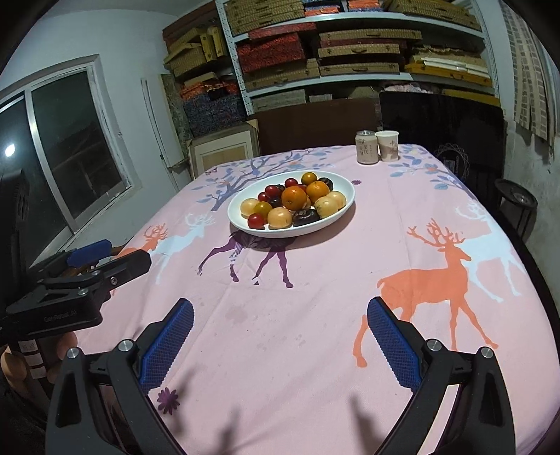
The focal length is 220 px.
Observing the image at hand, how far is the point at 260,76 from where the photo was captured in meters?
1.249

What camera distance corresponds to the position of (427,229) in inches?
11.87

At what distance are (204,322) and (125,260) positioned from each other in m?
0.172

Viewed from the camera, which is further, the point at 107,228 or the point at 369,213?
the point at 107,228

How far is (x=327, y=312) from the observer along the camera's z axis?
0.779ft

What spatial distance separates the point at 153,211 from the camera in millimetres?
1453

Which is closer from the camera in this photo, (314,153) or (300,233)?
(300,233)

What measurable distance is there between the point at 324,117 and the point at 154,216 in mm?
1217

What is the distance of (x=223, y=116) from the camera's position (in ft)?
5.159

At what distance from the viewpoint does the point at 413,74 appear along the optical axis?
3.158 feet

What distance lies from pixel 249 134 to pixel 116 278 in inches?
60.29

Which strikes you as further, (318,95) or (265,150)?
(265,150)

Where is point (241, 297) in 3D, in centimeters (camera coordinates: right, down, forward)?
(-5.3, 9.6, 28.9)

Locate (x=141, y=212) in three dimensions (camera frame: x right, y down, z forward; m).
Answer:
(-1.004, -0.119, 1.353)

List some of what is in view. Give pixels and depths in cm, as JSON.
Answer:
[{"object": "paper cup", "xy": [387, 146], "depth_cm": 53.8}, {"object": "white oval plate", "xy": [345, 184], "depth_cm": 43.6}, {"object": "drink can", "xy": [367, 147], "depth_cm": 54.7}]

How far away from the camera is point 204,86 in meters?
1.498

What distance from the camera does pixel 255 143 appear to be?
148.1 cm

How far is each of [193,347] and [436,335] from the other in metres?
0.288
